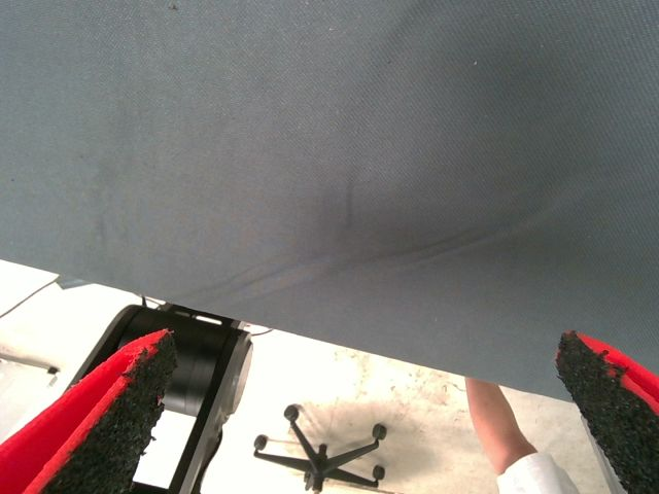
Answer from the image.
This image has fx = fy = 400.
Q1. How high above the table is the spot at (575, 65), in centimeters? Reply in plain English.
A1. Measured up from the table, the spot at (575, 65) is at 0.0 cm.

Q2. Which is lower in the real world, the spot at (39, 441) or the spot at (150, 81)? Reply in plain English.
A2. Of the spot at (39, 441) and the spot at (150, 81), the spot at (150, 81) is lower.

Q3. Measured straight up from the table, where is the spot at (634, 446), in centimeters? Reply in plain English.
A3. Measured up from the table, the spot at (634, 446) is at 10.8 cm.

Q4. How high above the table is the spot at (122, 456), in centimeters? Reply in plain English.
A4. Relative to the table, the height of the spot at (122, 456) is 12.0 cm.

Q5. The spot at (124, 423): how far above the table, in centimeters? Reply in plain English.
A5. The spot at (124, 423) is 11.6 cm above the table.

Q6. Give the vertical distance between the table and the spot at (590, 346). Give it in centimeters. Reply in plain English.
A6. Measured up from the table, the spot at (590, 346) is at 8.8 cm.

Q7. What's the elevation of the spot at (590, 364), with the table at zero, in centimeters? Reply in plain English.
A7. Relative to the table, the height of the spot at (590, 364) is 9.1 cm.

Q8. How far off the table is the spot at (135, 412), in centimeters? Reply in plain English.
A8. The spot at (135, 412) is 11.2 cm above the table.

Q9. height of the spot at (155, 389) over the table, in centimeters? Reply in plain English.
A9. Relative to the table, the height of the spot at (155, 389) is 10.4 cm.

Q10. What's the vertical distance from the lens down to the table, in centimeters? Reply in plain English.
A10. The lens's height over the table is 15.3 cm.

